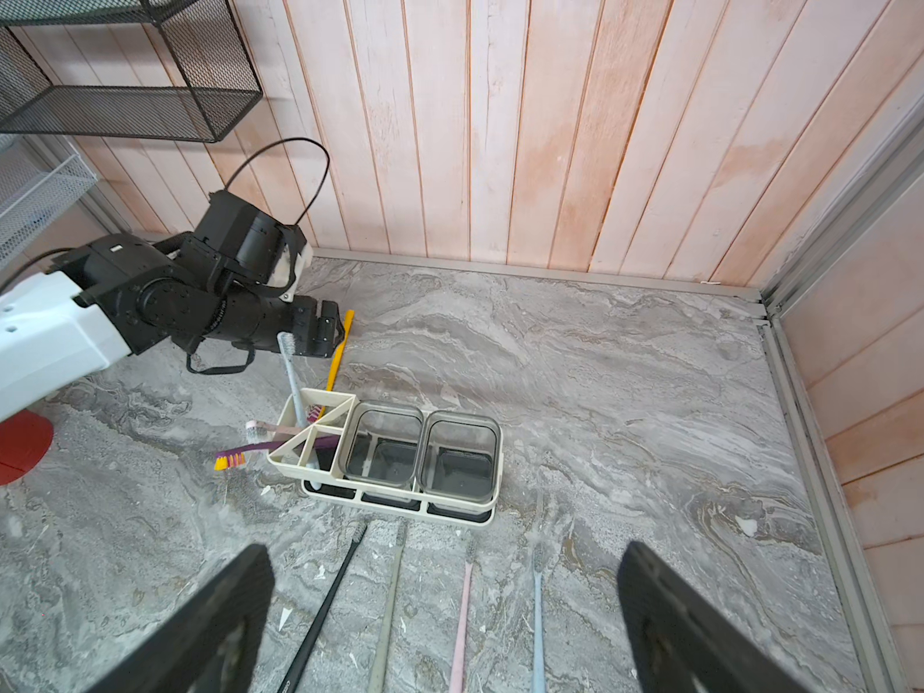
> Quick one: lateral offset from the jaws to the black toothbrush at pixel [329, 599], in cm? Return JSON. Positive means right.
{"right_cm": -12.8}
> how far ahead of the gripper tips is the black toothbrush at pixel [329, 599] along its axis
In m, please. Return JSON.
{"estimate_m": 0.196}
